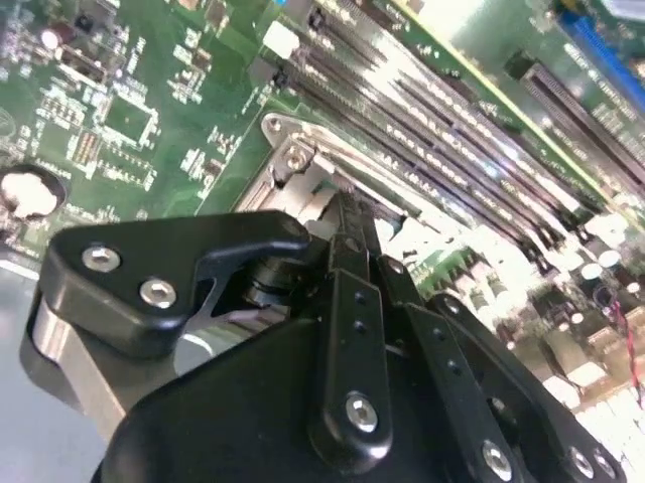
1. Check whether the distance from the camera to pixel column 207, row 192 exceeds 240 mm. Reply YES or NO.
NO
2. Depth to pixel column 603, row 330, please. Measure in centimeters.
approx. 20.6 cm
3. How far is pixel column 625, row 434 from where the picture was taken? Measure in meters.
approx. 0.190 m
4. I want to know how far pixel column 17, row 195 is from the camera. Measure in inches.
approx. 6.3 in
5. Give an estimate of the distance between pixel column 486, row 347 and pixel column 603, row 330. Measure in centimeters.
approx. 14.8 cm
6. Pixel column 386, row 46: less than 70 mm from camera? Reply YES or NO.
NO
